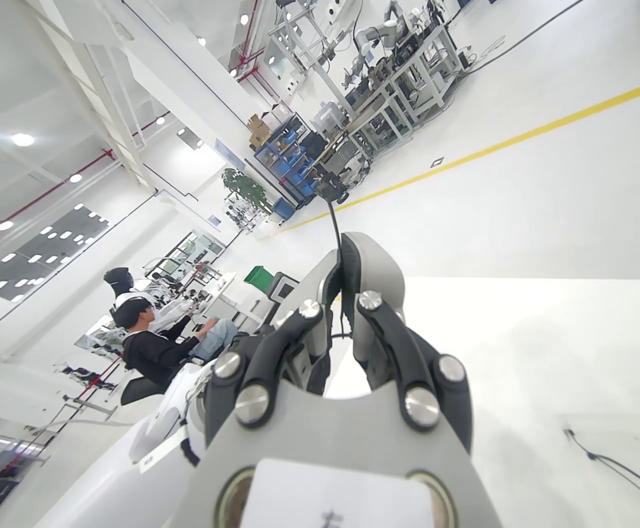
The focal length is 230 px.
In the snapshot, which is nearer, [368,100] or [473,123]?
[473,123]

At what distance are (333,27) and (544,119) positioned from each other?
4.023 metres

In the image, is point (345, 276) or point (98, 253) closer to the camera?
point (345, 276)

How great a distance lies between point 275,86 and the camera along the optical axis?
6.377m

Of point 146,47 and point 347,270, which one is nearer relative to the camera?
point 347,270

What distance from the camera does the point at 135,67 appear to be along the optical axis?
4.277 m

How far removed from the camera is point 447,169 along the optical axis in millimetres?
2102

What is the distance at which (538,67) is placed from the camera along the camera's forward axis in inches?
84.46

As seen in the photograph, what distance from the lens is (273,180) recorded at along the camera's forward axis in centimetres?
519.2

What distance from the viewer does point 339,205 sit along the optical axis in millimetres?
3659

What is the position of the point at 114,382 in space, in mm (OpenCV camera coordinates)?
(-4887, 2946, 4851)

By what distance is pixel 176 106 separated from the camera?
4.603 metres

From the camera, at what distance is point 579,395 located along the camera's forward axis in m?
0.240

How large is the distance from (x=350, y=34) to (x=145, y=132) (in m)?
6.146

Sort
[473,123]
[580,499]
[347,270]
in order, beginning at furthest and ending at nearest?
1. [473,123]
2. [580,499]
3. [347,270]

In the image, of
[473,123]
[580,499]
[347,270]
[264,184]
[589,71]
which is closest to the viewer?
[347,270]

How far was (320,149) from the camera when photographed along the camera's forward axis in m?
4.459

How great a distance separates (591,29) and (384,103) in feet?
6.900

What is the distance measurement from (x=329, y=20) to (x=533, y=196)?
4636 millimetres

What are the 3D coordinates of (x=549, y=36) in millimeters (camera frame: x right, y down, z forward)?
(2266, -2263, 2383)

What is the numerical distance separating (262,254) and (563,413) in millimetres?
4900

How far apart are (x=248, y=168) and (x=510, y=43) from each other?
193.41 inches

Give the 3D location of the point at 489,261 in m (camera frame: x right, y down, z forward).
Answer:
(0.803, 0.077, 1.188)
